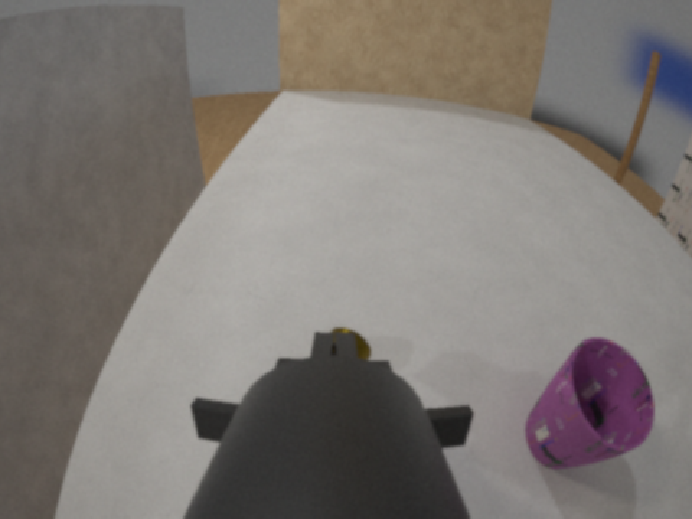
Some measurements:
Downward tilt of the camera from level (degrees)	41 deg
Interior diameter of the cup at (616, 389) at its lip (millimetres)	69 mm
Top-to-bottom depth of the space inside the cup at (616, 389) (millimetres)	58 mm
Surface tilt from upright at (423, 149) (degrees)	90 deg
